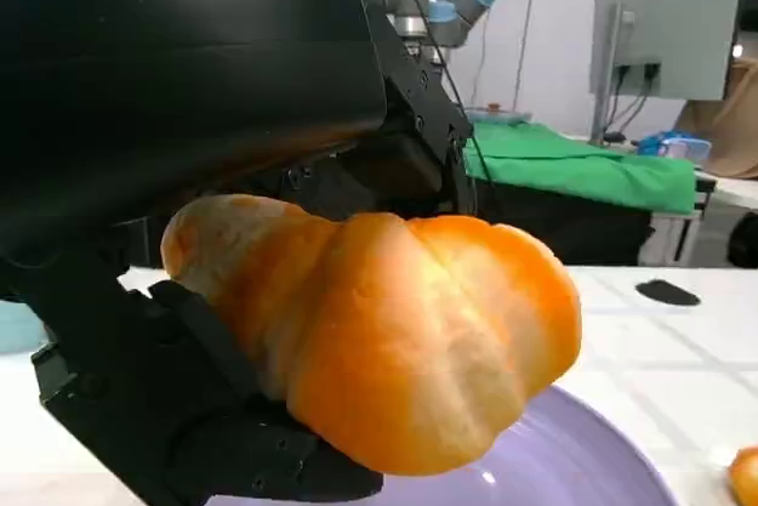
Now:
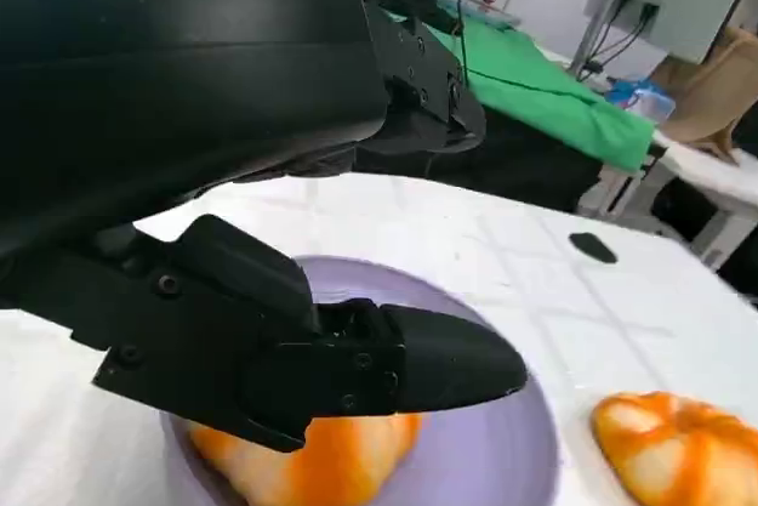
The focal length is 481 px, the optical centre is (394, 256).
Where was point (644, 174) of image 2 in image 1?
[701, 213]
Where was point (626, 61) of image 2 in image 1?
[644, 123]
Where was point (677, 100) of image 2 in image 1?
[710, 139]
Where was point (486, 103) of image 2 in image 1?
[505, 181]
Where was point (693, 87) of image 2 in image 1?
[722, 123]
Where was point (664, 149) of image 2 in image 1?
[713, 183]
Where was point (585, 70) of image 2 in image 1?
[606, 141]
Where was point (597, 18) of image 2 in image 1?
[602, 90]
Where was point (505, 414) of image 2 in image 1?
[604, 494]
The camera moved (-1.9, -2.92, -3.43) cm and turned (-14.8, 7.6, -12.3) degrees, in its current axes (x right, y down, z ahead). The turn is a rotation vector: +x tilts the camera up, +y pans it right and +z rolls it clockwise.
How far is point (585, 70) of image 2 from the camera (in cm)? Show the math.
In image 1: (606, 141)
Lens distortion: small
With the camera's turn undone = (606, 141) rotated by (14.8, -7.6, 12.3) degrees = (582, 54)
Shift in y = 54 - 70 = -16 px
Pixels from centre = 54 - 256 = -202 px
Depth = (focal length × move down - pixels from centre × move ahead) / shift = (481 × (-2.92) - (-202) × (-3.43)) / (-16) = (-1404.52 - 692.86) / (-16) = -2097.38 / (-16) = 131.1 cm
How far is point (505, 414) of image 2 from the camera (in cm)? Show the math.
In image 1: (604, 494)
Lens distortion: small
With the camera's turn undone = (604, 494) rotated by (14.8, -7.6, 12.3) degrees = (481, 376)
Shift in y = 376 - 414 = -38 px
Pixels from centre = 376 - 256 = 120 px
Depth = (focal length × move down - pixels from centre × move ahead) / shift = (481 × (-2.92) - 120 × (-3.43)) / (-38) = (-1404.52 - (-411.6)) / (-38) = -992.92 / (-38) = 26.1 cm
